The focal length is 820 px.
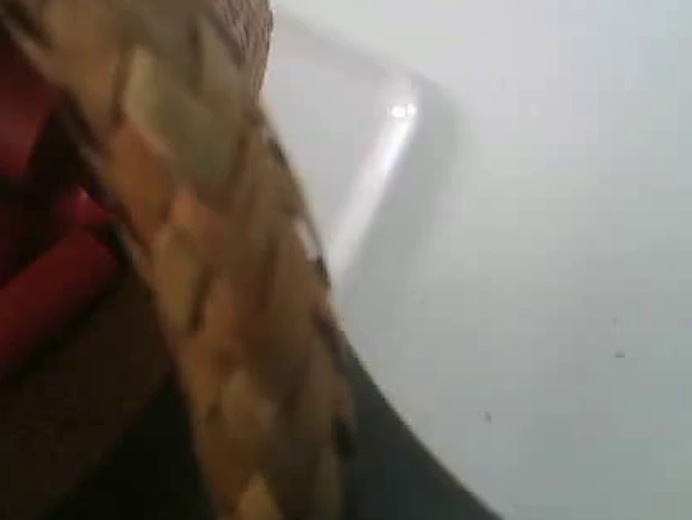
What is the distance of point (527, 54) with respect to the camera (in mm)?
471

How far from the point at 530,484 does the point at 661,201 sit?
0.170 meters

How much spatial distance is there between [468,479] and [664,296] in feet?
0.477

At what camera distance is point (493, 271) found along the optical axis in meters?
0.445

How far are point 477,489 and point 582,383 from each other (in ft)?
0.255

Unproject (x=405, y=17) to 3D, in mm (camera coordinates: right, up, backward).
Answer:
(34, 136, -459)

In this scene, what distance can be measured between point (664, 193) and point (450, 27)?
0.149 m

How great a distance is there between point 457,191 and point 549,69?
93 millimetres

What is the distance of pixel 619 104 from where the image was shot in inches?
18.77

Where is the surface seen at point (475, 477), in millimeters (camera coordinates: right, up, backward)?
(63, -106, -425)

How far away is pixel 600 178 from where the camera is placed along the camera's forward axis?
46.6cm

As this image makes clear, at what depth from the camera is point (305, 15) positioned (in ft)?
1.464

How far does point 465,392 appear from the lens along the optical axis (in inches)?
16.98

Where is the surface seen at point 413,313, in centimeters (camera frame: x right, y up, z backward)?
(3.4, -2.7, -43.2)

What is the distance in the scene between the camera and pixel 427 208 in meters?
0.443

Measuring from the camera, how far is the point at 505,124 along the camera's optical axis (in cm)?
46.1

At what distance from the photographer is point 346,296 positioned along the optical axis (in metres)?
0.426

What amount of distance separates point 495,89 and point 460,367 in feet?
0.507
